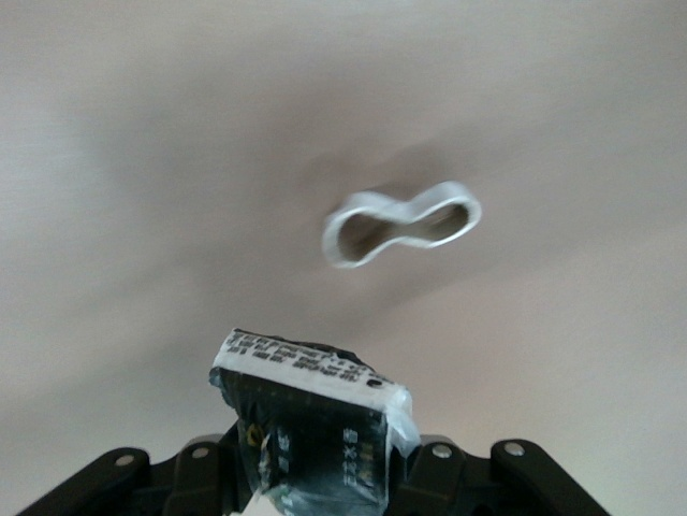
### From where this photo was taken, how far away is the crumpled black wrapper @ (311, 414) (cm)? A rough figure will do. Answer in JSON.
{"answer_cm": 10}

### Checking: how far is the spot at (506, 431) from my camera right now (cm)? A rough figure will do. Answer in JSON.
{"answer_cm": 28}

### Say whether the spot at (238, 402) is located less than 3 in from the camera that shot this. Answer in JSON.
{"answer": false}

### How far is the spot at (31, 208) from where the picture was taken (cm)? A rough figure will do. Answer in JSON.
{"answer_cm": 20}

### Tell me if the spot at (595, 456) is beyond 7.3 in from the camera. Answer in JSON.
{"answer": true}

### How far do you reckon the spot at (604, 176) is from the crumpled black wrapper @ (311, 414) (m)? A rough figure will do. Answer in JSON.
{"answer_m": 0.18}

